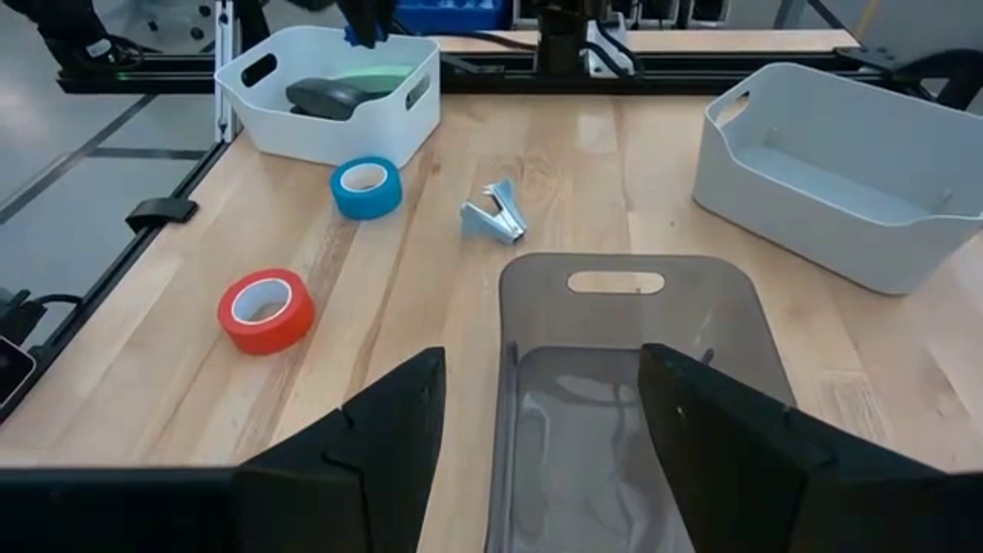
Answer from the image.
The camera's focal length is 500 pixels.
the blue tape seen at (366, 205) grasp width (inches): 2.3
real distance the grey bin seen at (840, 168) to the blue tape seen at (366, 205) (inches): 16.9
